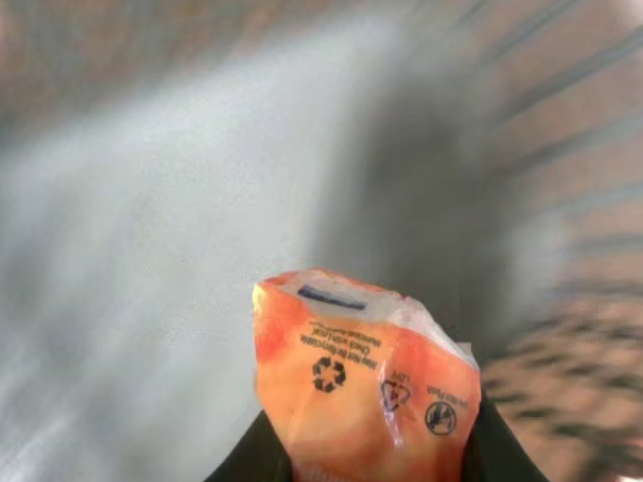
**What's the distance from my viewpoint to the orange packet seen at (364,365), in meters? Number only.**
0.063

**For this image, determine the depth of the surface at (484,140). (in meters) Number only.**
0.298

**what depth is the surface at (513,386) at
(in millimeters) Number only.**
235

